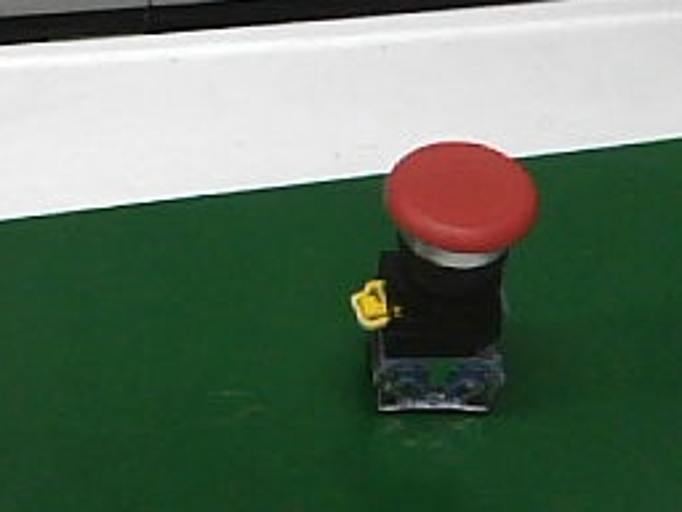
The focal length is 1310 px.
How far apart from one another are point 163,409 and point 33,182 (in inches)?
7.50

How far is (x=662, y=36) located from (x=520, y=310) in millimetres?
271

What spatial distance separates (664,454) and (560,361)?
0.134 feet

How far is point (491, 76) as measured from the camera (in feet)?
1.96

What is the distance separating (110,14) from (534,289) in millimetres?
276

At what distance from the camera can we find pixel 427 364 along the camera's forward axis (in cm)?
35.6

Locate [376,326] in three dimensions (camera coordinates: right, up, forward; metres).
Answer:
(0.010, -0.019, 0.349)

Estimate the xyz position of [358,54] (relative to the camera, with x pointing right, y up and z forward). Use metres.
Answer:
(0.008, 0.091, 0.601)

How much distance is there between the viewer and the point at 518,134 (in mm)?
571

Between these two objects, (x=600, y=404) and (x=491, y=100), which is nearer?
(x=600, y=404)

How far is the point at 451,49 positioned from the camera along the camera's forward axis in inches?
23.98

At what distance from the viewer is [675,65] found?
61.2 cm

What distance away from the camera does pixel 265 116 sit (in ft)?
1.86

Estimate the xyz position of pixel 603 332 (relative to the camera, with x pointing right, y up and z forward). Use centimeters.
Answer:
(7.9, -2.3, 39.9)

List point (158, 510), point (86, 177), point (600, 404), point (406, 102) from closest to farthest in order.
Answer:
point (158, 510) < point (600, 404) < point (86, 177) < point (406, 102)

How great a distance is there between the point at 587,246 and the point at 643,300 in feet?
0.09

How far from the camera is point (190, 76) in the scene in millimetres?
581

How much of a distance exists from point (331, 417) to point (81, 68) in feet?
0.88

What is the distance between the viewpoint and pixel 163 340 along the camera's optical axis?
383 millimetres

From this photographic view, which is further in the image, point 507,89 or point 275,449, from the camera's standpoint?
point 507,89

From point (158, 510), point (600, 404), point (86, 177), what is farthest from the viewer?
point (86, 177)

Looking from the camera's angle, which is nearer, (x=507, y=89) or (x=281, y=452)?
(x=281, y=452)

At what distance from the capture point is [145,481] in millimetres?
348
